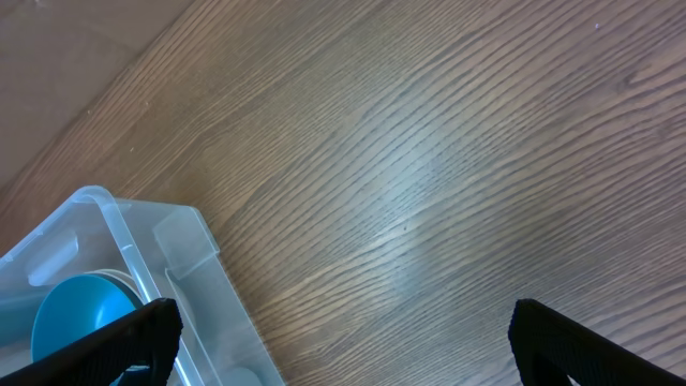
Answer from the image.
Prompt: Could you estimate how far the container @ <146, 225> is from the fingertips of the gripper? Roughly is fine. Spell it out.
Response: Thirty-three centimetres.

